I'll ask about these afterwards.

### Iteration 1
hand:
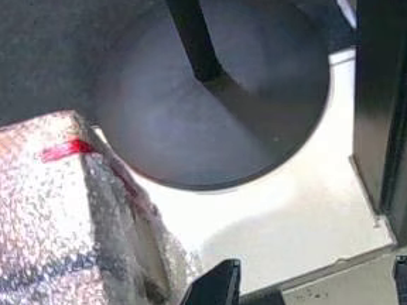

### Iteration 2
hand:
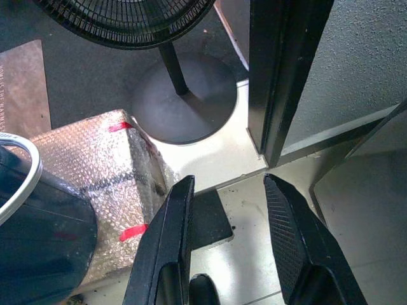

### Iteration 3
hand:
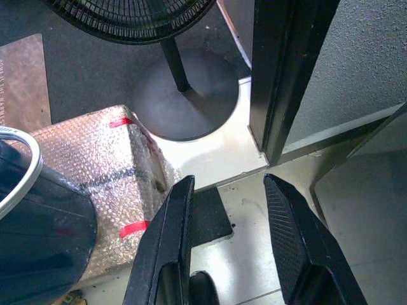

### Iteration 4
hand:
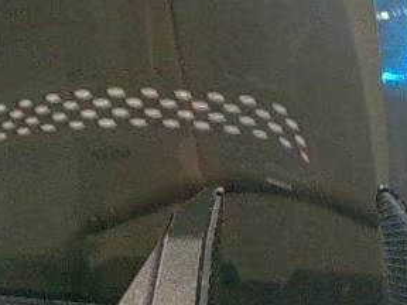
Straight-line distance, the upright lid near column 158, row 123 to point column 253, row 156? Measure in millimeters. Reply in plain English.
About 68 mm apart.
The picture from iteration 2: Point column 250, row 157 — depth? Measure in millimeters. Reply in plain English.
Looks like 748 mm.
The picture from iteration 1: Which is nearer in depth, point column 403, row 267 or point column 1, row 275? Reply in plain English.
Point column 403, row 267 is closer.
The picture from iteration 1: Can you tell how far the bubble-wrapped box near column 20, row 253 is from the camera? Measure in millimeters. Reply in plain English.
Maybe 507 mm.
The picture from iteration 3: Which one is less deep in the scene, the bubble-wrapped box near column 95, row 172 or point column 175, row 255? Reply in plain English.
Point column 175, row 255, it seems.
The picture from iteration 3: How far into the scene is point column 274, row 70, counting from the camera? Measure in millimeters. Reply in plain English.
Depth: 410 mm.
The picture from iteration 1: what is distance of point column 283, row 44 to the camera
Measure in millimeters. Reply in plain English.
848 mm.
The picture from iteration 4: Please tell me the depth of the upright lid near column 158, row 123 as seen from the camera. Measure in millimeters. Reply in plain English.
I'd say 380 mm.
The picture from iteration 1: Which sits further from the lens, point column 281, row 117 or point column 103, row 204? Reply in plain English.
Point column 281, row 117 is the more distant one.
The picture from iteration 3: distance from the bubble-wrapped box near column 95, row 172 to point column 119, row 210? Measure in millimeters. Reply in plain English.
They're about 95 mm apart.
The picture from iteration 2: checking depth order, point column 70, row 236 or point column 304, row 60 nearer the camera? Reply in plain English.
Point column 304, row 60 is closer to the camera.
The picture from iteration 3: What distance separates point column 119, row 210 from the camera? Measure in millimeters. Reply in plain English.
455 mm or so.
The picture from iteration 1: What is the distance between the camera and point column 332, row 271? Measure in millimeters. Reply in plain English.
Looks like 727 mm.
